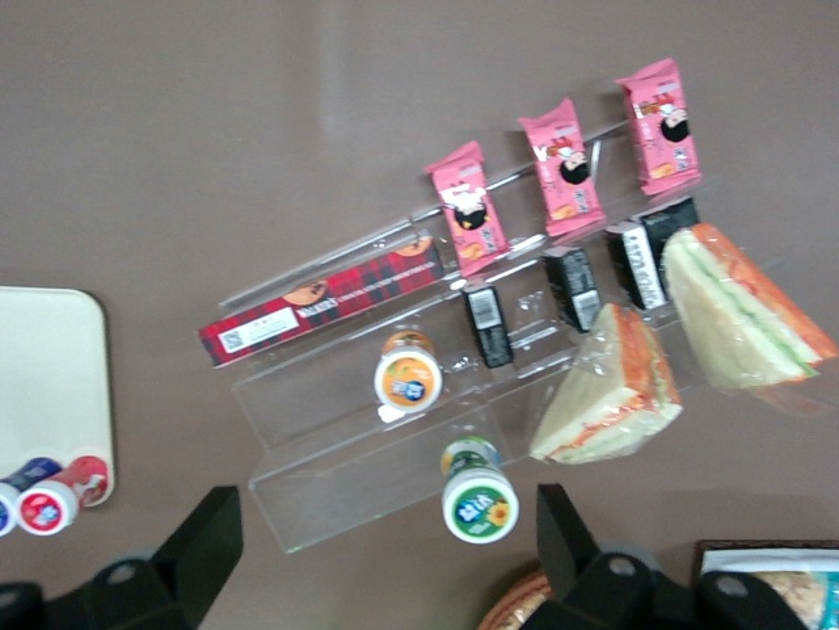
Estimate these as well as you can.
Operator: What's the move from fingertips to the sandwich at (x=747, y=307), per gripper axis? No need to be exact.
Robot: 25 centimeters to the right, 3 centimeters up and 22 centimeters forward
Operator: How far should you strafe to line up with the tanner wedge at (x=610, y=394)? No need to be exact.
Robot: 14 centimeters to the right
